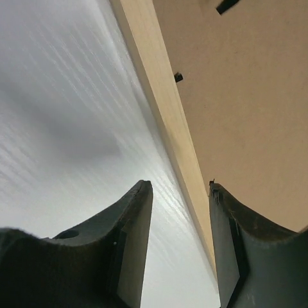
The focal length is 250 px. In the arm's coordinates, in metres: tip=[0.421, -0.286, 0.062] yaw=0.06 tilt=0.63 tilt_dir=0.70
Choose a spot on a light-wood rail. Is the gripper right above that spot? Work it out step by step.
Light-wood rail: at (165, 109)
Going straight down, the gripper lands at: (153, 159)
Offset right in the image ≈ 0.004 m
Offset up in the image ≈ 0.039 m
Image right, in the arm's axes = (cos(yaw), sin(yaw)) = (cos(0.06), sin(0.06)) = (0.998, 0.060)
Image up, in the arm's axes = (-sin(yaw), cos(yaw)) = (-0.060, 0.998)
Move = offset right × image right + offset up × image up = 0.004 × (0.998, 0.060) + 0.039 × (-0.060, 0.998) = (0.002, 0.039) m
Target = tip + move = (0.421, -0.286) + (0.002, 0.039) = (0.423, -0.247) m
Length of the move = √(0.002² + 0.039²) = 0.039 m
Lined up (within 0.02 m)? 0.039 ≥ 0.02, so no
